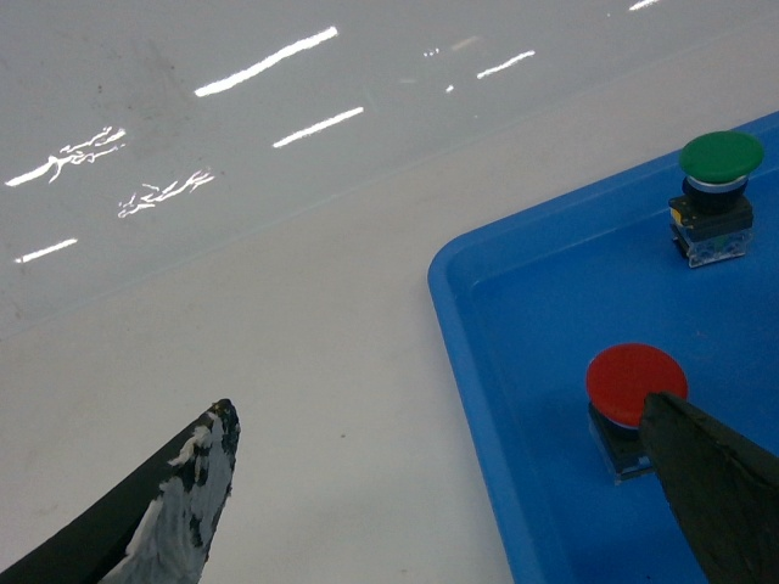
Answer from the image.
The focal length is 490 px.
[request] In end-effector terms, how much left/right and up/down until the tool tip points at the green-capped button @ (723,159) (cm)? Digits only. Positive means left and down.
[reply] -16, -1
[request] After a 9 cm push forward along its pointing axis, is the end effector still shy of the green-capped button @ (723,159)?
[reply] Yep
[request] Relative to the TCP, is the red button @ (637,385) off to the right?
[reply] Yep
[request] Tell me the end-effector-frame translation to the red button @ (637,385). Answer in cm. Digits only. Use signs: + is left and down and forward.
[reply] -9, 6, 8
